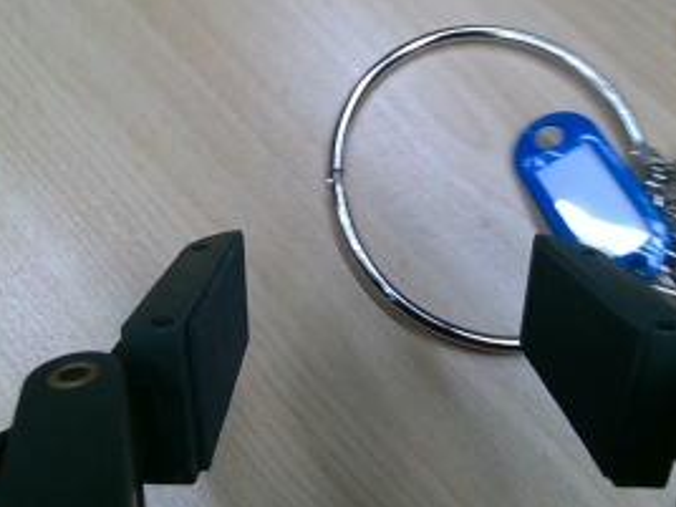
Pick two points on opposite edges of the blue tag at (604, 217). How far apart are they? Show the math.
True span ≈ 4.8 cm
Edge pixels: (533, 122), (651, 279)
Span in the image = sqrt((651 - 533)^2 + (279 - 122)^2) = 196 px
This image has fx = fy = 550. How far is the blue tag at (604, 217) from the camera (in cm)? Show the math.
Depth = focal length * true span / span in the image = 550 * 4.8 / 196 = 13.5 cm
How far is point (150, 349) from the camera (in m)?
0.070
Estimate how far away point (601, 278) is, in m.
0.085
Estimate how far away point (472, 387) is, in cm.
12.7
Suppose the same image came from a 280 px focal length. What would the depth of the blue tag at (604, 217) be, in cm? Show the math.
Depth = focal length * true span / span in the image = 280 * 4.8 / 196 = 6.9 cm
